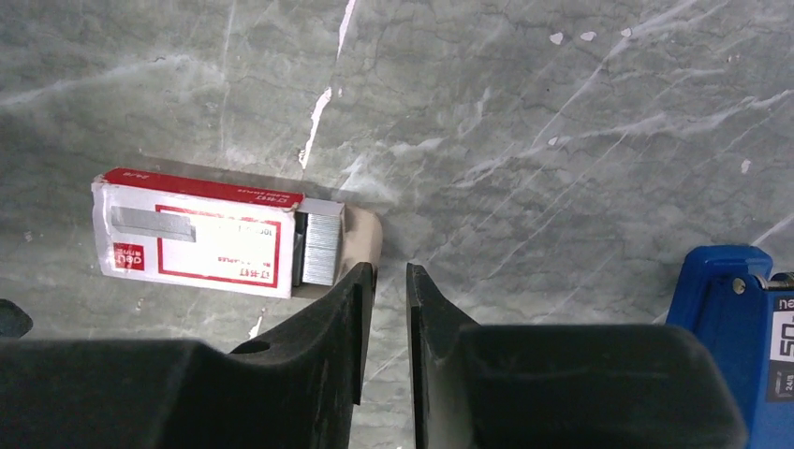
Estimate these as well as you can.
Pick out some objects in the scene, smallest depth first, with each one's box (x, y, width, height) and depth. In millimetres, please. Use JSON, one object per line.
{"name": "red white staple box", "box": [92, 168, 212, 130], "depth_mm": 141}
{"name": "black plastic object", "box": [292, 211, 16, 76], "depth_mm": 145}
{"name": "blue stapler", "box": [667, 246, 127, 203], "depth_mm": 158}

